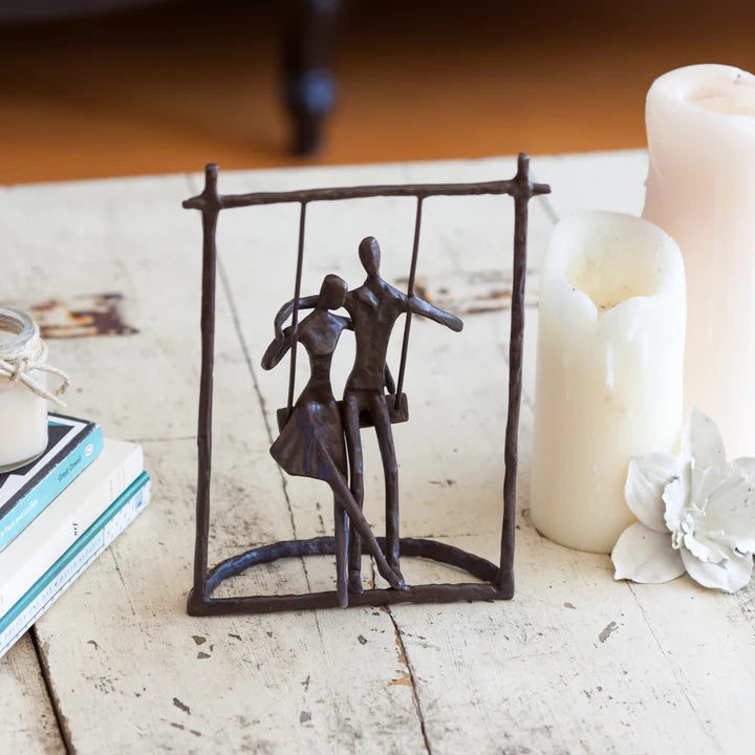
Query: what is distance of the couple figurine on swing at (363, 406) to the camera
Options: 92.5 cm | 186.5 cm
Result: 92.5 cm
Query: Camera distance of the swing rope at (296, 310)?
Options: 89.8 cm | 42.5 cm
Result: 89.8 cm
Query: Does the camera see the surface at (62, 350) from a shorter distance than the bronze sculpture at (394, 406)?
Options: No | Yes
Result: No
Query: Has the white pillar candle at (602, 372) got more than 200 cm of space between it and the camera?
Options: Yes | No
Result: No
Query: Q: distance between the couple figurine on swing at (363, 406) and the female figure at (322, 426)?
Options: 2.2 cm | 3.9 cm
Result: 2.2 cm
